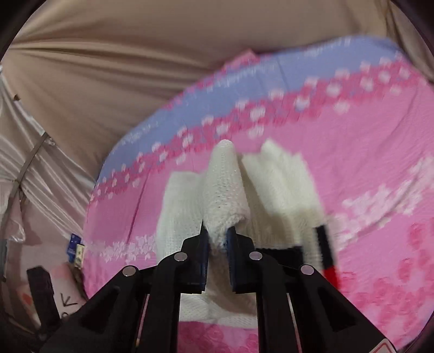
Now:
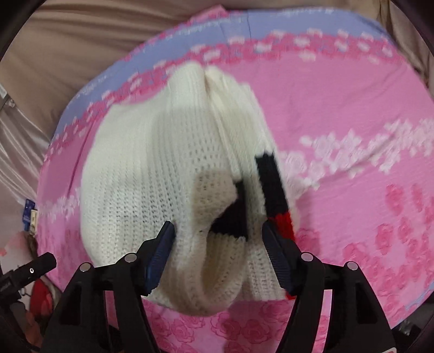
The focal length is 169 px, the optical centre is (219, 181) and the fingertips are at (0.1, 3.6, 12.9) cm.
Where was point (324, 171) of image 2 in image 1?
[360, 225]
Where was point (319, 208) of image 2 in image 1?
[356, 254]
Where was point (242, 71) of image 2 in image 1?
[291, 136]
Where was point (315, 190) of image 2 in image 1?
[354, 242]
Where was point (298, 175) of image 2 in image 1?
[342, 232]
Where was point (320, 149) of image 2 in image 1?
[358, 208]
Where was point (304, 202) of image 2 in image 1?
[345, 252]
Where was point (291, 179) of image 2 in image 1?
[336, 236]
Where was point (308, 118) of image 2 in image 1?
[348, 180]
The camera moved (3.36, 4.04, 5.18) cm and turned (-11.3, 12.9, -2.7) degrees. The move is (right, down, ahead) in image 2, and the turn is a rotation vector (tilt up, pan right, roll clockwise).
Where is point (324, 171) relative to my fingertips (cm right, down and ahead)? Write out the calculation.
In image 1: (360, 225)
Lens distortion: too large to triangulate
Depth ≈ 14.5 cm
Right of the camera ≈ 10.5 cm
Down from the camera ≈ -1.1 cm
From the fingertips = (right, down, depth) - fingertips = (10.5, -1.1, 14.5) - (0.1, 3.6, 12.9) = (10.4, -4.7, 1.6) cm
Would closing now pinch that exact spot? no
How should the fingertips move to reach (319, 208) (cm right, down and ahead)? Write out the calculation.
In image 1: (356, 254)
Lens distortion: too large to triangulate
Depth ≈ 13.5 cm
Right of the camera ≈ 9.3 cm
Down from the camera ≈ 2.4 cm
From the fingertips = (right, down, depth) - fingertips = (9.3, 2.4, 13.5) - (0.1, 3.6, 12.9) = (9.2, -1.2, 0.6) cm
Would closing now pinch that exact spot? no
